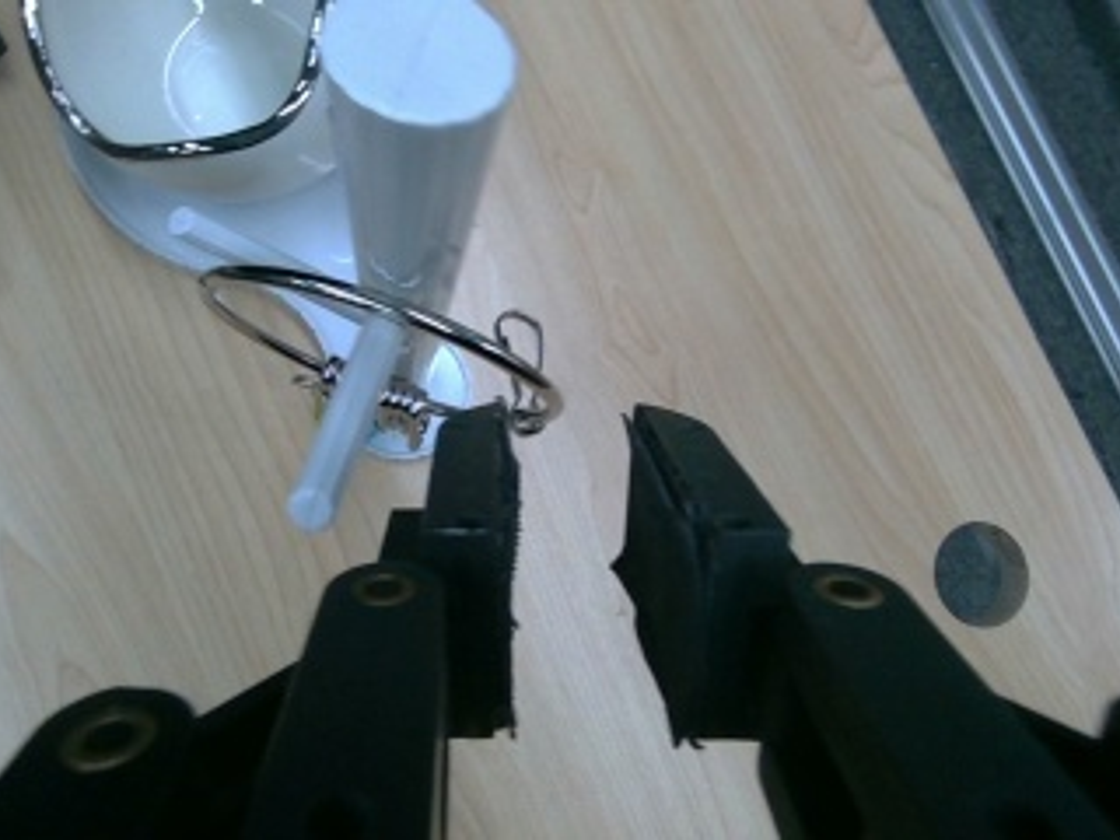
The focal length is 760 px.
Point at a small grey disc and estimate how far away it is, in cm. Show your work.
Location: (981, 572)
Opposite edges: (981, 523), (981, 628)
Span in the image = 628 − 523 = 105 px
Physical span ≈ 4.9 cm
Distance = focal length × physical span / span in the image = 760 × 4.9 / 105 = 35.5 cm
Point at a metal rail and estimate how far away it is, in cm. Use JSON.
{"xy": [1093, 299], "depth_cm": 104.5}
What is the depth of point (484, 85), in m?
0.08
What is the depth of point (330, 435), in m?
0.12
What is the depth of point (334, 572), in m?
0.32
